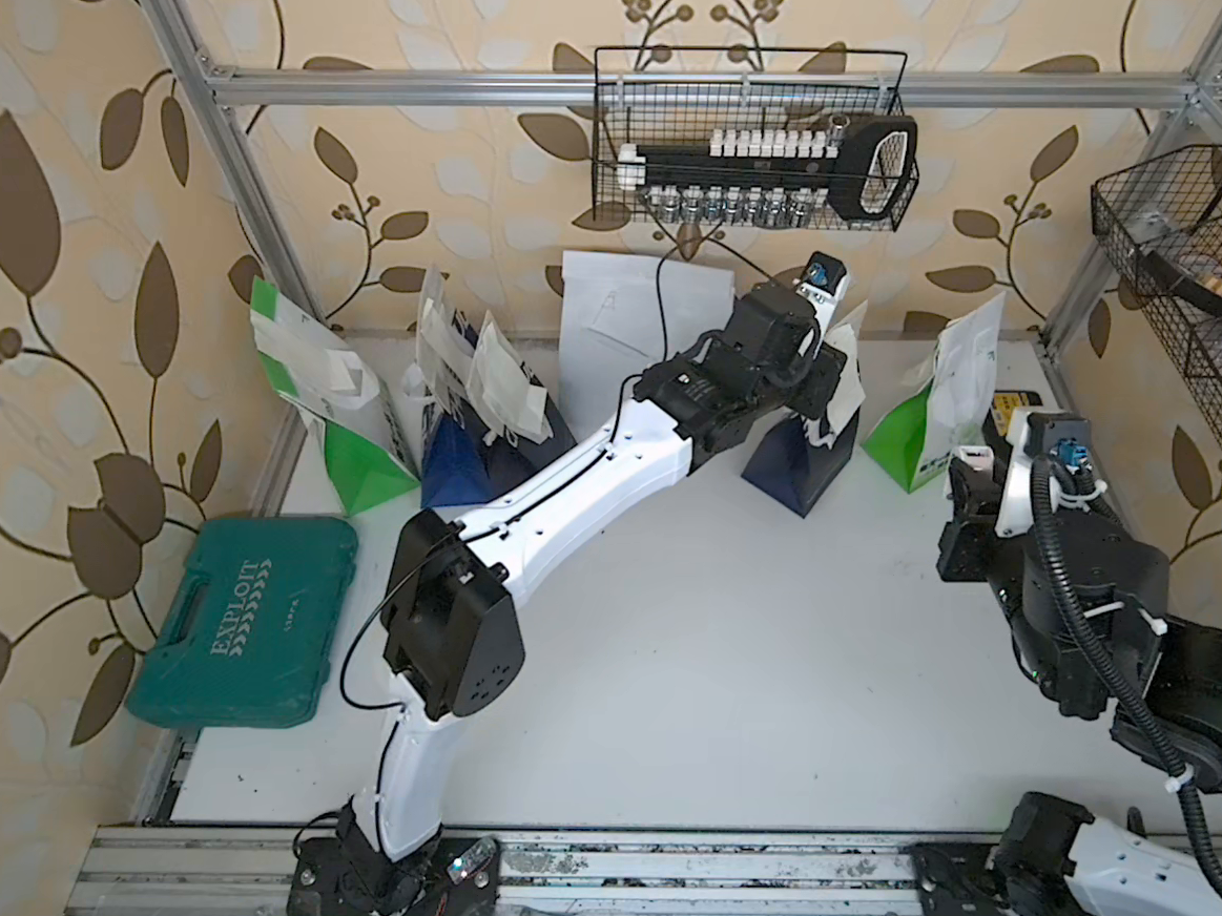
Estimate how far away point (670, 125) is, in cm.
96.6
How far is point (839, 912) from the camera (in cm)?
74.0
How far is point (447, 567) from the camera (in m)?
0.560
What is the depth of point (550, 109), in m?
0.972
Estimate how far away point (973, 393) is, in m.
0.964
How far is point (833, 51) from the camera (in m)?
0.919
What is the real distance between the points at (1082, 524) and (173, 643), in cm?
92.0
